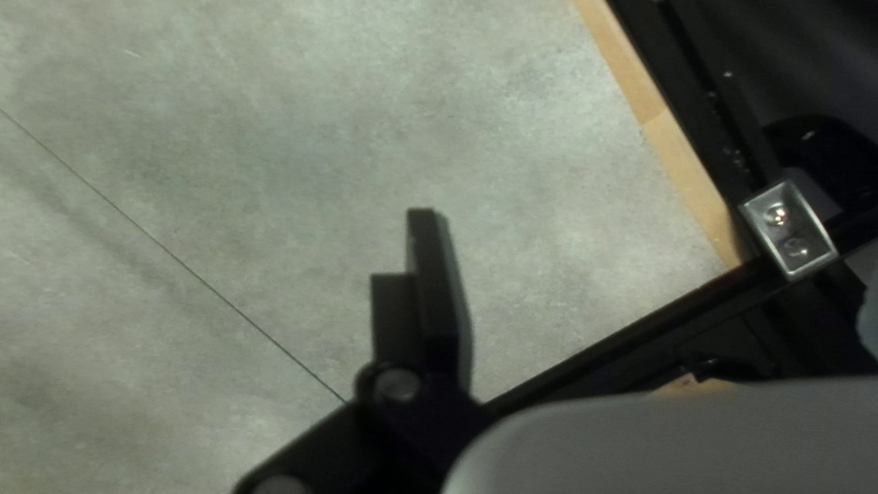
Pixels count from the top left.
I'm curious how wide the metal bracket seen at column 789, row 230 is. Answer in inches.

0.8 inches

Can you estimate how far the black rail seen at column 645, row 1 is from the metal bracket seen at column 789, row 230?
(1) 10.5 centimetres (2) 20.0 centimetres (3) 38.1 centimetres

(1) 10.5 centimetres

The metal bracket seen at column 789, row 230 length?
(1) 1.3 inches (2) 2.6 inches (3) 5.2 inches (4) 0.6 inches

(1) 1.3 inches

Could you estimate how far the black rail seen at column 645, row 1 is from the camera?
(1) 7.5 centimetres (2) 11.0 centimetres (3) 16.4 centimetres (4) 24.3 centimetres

(4) 24.3 centimetres

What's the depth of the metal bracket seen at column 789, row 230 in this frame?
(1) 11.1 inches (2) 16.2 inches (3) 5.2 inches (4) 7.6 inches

(1) 11.1 inches

